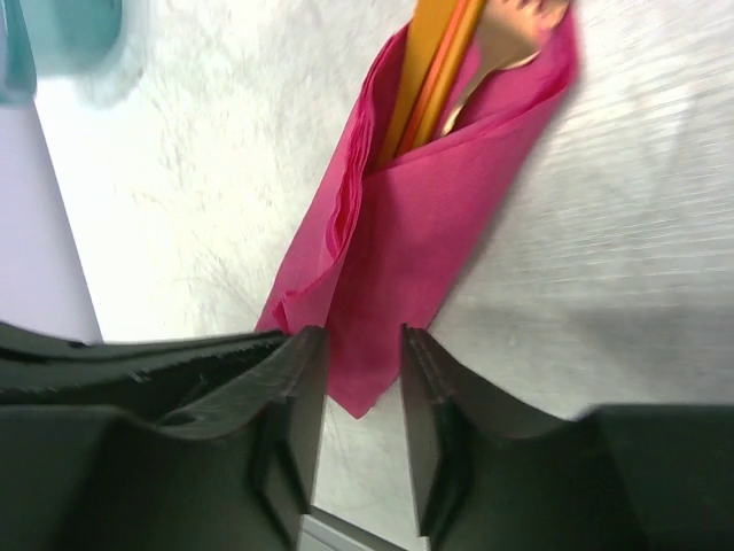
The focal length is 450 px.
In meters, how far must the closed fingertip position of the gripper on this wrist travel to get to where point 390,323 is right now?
0.051

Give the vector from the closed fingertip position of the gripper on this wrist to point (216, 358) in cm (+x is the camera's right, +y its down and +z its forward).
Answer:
(-5.0, 1.2, 1.2)

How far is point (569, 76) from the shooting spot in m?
0.133

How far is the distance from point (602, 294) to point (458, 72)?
9.1cm

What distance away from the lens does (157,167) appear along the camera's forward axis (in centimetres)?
37.8

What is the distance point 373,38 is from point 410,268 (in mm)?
97

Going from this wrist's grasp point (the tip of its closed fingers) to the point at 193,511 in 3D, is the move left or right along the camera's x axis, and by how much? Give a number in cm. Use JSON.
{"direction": "left", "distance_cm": 2.0}

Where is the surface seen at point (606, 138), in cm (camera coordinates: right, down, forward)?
(7.2, -4.0, 13.3)

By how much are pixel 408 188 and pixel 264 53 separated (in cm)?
13.8

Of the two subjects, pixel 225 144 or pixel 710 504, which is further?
pixel 225 144

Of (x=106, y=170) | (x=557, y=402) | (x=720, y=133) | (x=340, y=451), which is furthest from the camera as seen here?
(x=106, y=170)

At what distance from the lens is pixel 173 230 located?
0.383 meters

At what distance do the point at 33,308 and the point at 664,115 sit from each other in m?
0.766

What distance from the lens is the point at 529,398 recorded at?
84 millimetres

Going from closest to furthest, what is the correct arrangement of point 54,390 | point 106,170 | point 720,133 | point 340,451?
point 720,133
point 54,390
point 340,451
point 106,170

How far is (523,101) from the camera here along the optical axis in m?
0.139

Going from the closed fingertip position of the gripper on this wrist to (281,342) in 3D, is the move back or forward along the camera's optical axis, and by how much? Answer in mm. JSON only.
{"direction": "back", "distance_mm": 27}

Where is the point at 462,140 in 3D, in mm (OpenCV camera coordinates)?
(31, -42, 143)

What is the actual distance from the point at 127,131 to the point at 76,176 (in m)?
0.221

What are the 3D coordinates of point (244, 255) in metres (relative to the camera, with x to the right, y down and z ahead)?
(-0.081, -0.012, 0.304)

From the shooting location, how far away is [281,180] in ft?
0.838

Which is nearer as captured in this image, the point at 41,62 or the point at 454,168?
the point at 454,168

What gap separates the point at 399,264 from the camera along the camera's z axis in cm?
17.8

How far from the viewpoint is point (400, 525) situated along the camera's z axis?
0.248 metres

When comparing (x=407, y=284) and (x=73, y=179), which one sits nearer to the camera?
(x=407, y=284)

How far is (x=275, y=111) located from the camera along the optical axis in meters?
0.245

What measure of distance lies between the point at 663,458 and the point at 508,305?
0.135 meters
